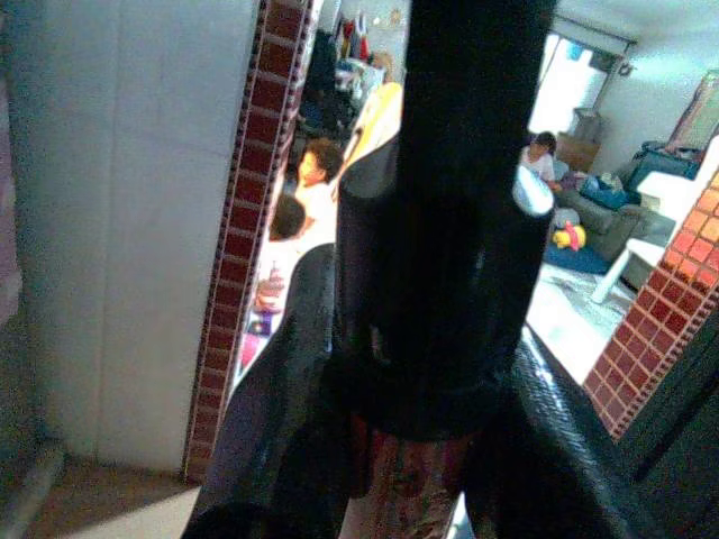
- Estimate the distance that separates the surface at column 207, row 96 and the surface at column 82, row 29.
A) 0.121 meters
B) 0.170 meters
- B)
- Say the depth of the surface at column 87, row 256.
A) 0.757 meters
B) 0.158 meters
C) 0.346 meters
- A)
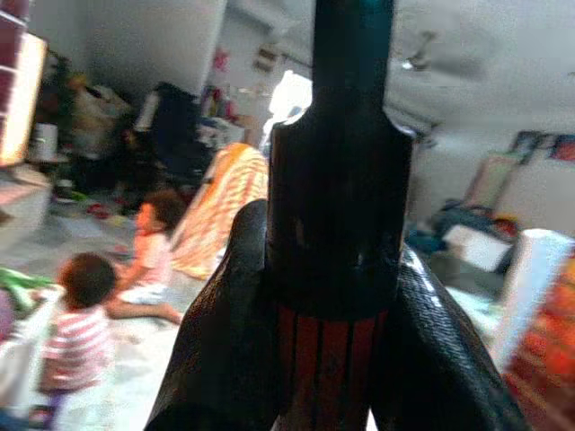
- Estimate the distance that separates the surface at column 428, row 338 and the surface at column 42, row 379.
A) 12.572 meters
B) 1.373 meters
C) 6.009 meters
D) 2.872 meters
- B)
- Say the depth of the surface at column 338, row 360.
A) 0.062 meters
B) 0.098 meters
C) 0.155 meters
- A)
